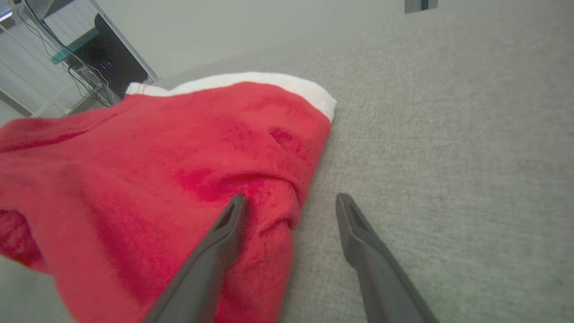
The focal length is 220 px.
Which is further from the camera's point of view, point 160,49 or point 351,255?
point 160,49

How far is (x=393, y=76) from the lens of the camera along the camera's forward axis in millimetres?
180

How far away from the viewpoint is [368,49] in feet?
0.731

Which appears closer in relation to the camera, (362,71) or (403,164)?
(403,164)

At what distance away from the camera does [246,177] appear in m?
0.112

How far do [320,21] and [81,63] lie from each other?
6.006 feet

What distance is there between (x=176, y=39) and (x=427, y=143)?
3.096 ft

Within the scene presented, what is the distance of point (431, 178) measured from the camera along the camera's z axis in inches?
4.48

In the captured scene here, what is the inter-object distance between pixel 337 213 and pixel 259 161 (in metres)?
0.046

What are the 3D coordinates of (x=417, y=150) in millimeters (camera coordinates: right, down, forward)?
(76, -16, 127)

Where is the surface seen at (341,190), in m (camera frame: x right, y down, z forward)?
(0.033, 0.007, 0.129)

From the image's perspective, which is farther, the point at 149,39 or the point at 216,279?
the point at 149,39

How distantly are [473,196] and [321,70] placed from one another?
18.1cm

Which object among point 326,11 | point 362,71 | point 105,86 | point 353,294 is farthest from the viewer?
point 105,86

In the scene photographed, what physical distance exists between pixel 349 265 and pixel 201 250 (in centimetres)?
6.8

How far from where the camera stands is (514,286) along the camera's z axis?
0.077m

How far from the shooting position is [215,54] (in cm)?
78.1

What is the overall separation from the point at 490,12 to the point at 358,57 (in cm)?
10.7

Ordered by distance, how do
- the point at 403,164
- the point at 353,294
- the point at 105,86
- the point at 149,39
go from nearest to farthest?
the point at 353,294 < the point at 403,164 < the point at 149,39 < the point at 105,86

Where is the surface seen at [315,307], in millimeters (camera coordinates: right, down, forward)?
(13, 58, 99)

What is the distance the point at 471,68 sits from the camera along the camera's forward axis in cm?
15.5

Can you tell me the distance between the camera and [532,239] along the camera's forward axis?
0.273 ft

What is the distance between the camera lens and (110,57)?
1.609 meters
